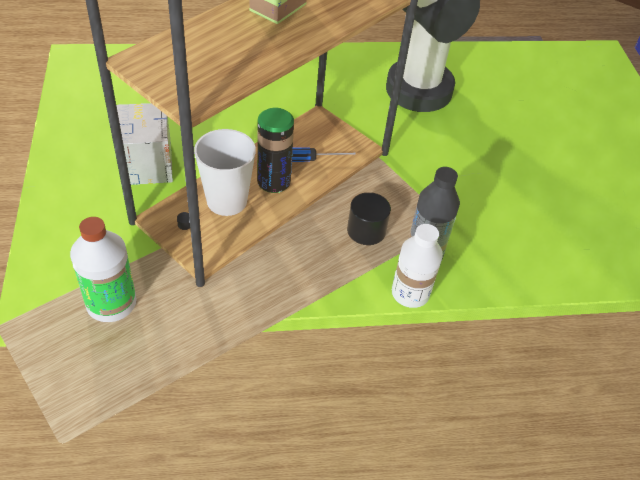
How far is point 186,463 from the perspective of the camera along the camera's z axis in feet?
6.045

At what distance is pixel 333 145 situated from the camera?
1232mm

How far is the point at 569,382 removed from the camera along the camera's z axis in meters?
2.071

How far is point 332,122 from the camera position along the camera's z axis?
127.0cm

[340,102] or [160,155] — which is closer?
[160,155]

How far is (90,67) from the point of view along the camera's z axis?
1.333 meters

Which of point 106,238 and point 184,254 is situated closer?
point 106,238

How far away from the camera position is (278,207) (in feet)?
3.720

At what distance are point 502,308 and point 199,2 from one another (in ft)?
8.177

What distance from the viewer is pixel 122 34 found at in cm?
296.2

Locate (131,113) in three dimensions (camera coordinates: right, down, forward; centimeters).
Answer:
(-29.0, -19.4, 113.2)

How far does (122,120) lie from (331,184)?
1.103 feet

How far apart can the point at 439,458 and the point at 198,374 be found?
0.677 m

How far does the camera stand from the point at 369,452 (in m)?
1.895

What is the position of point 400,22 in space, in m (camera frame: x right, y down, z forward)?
(0.345, -0.932, 3.155)

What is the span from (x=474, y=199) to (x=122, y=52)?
59.3 centimetres

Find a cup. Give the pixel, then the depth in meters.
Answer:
[229, 182], 1.048 meters

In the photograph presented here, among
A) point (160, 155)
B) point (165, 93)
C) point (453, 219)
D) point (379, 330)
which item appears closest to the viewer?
point (165, 93)

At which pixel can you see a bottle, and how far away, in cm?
[103, 271], 90.8 cm
